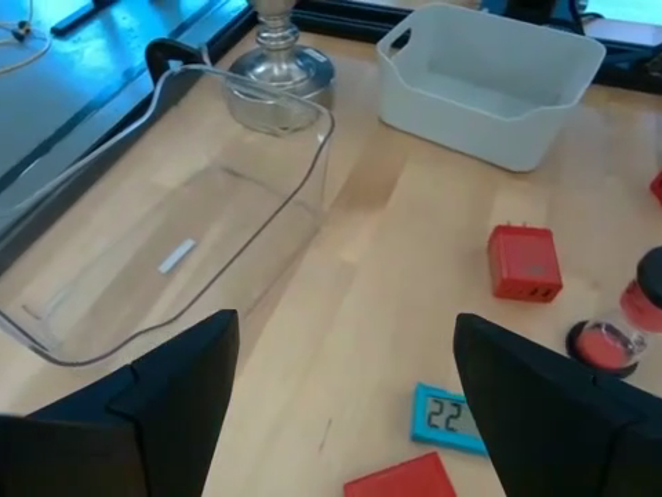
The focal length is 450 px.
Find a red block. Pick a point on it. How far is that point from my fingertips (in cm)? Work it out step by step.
Where the fingertips would meet: pixel (344, 331), depth: about 11.0 cm
Red block: pixel (524, 267), depth: about 34.4 cm
Forward = object depth - fingertip depth = 34.4 - 11.0 = 23.4 cm
Right of the fingertips: about 16.1 cm
Down from the fingertips: about -0.8 cm
Total distance = sqrt(forward^2 + right^2 + down^2) = sqrt(23.4^2 + 16.1^2 + (-0.8)^2) = 28.4 cm
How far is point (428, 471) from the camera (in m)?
0.267
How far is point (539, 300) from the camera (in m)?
0.350
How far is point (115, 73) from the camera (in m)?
2.238
